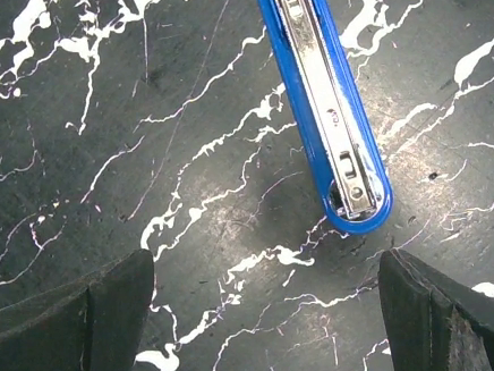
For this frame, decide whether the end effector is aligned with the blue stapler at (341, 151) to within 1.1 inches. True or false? false
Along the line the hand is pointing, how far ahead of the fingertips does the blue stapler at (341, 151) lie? about 7.1 centimeters
